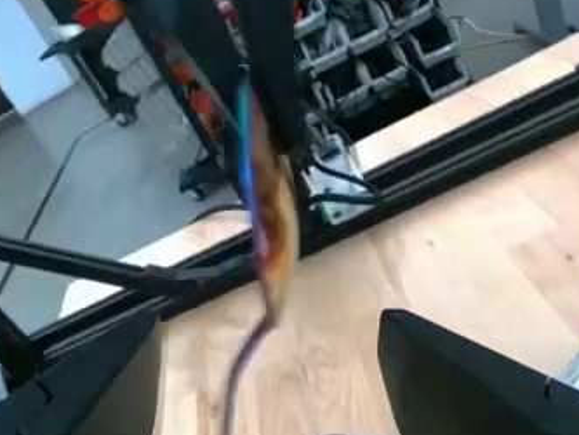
**Which sits closer to the camera, the spot at x=110, y=362 or the spot at x=449, y=133, in this frame?**
the spot at x=110, y=362

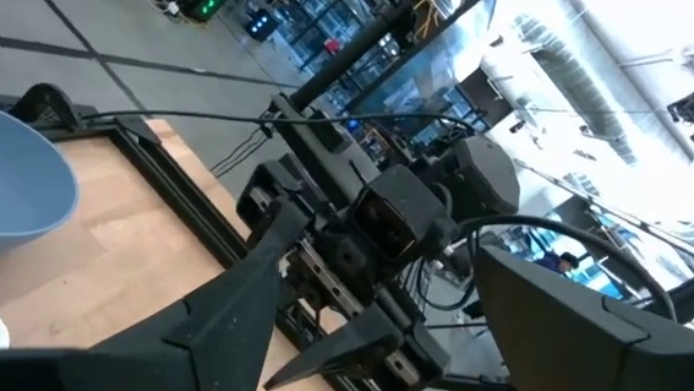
**Which sits closer to the camera, the spot at x=540, y=107 or the spot at x=146, y=107, in this frame?**
the spot at x=146, y=107

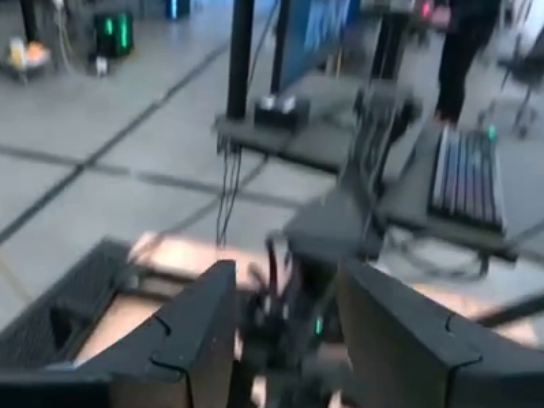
**Which sits closer to the camera, the spot at x=8, y=118 or the spot at x=74, y=195, in this frame?**
the spot at x=74, y=195

